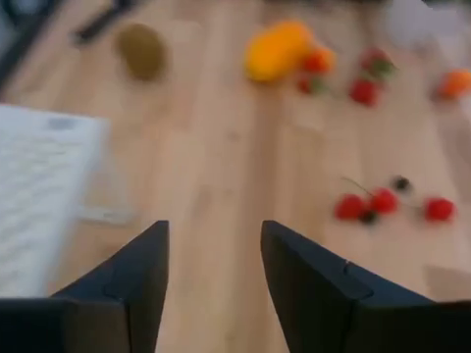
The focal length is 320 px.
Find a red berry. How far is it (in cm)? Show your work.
Position in the image: (351, 205)
Opposite edges: (336, 206), (365, 206)
Apparent size = 365 - 336 = 29 px
True size ≈ 2.7 cm
Distance = focal length · true size / apparent size = 320 · 2.7 / 29 = 29.8 cm
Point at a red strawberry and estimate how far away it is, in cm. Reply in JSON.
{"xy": [439, 206], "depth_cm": 29.8}
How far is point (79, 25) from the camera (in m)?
0.480
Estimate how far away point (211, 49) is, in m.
0.450
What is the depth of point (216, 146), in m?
0.359
